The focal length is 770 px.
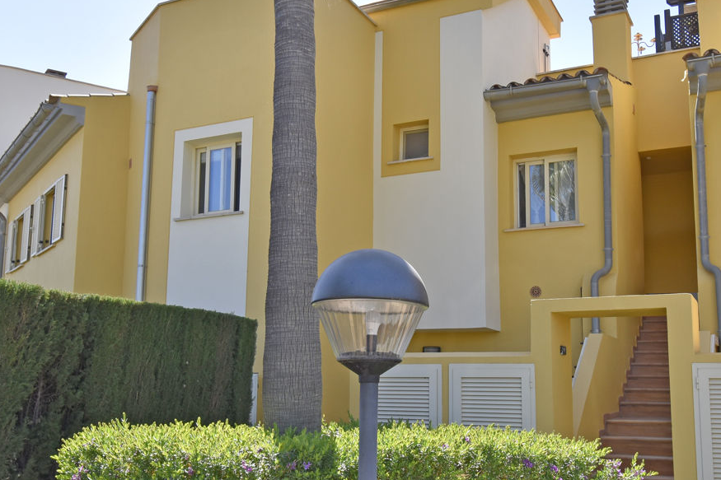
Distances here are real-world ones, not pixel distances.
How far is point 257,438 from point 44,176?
11.9 meters

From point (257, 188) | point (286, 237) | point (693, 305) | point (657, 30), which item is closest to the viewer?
point (286, 237)

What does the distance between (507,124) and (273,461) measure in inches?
369

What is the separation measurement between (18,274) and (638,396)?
501 inches

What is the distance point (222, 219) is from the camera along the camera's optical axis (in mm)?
11004

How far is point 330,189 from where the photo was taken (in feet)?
37.3

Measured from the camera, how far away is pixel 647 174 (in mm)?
14961

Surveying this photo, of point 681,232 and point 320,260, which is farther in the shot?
point 681,232

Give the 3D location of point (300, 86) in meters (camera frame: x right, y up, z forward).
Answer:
(-0.50, 1.27, 6.49)

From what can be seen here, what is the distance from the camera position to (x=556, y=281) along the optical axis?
11990mm

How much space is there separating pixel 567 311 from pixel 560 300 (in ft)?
0.61

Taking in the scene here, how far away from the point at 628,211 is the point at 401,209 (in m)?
3.72

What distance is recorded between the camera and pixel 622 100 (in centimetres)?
1290

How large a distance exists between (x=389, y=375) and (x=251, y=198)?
3.32m

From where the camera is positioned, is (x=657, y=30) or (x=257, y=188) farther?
(x=657, y=30)

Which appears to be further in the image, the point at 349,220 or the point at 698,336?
the point at 349,220

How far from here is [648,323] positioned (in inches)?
520

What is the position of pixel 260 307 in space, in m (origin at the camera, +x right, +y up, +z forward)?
(-1.34, -0.91, 10.40)

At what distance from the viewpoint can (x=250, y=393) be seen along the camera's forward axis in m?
9.28

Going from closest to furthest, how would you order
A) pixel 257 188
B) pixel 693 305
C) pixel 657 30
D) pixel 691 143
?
pixel 693 305 < pixel 257 188 < pixel 691 143 < pixel 657 30

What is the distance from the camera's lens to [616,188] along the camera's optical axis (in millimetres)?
12006

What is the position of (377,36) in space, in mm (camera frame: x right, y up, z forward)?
(297, 3441, 13286)

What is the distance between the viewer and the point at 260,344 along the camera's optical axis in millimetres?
10162
